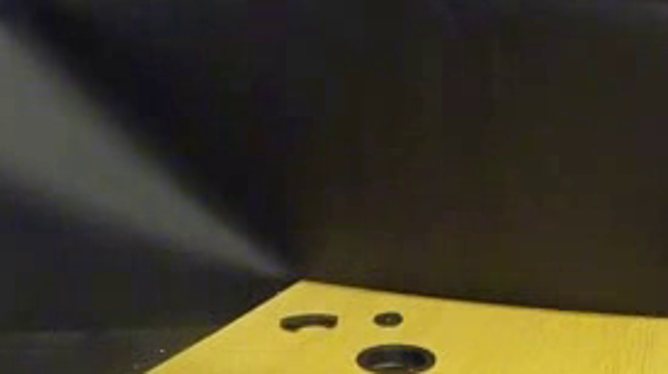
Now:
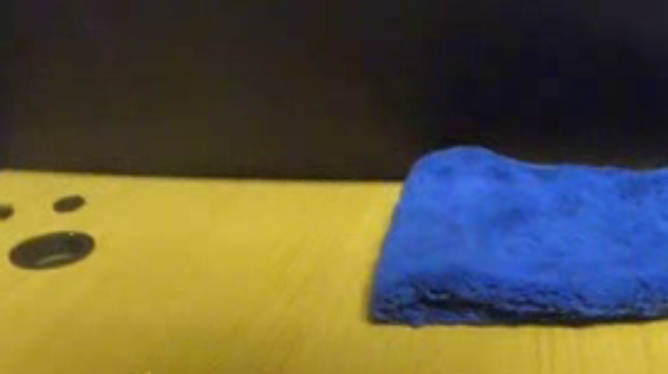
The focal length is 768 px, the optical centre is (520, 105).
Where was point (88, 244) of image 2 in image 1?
[427, 355]
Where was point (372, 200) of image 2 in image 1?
out of view
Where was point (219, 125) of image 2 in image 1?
[539, 261]
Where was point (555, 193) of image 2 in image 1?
out of view
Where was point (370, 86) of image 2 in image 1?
out of view
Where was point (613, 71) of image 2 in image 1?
out of view
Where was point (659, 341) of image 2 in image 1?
out of view
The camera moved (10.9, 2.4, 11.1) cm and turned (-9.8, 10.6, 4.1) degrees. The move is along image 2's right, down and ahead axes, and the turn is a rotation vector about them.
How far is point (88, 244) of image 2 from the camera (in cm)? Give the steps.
Same point in image 1: (427, 355)
Lens distortion: too large to triangulate
Depth by eye ≈ 41.1 cm
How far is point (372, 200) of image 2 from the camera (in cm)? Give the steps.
Same point in image 1: out of view, so can't triangulate
Depth by eye ≈ 48.6 cm
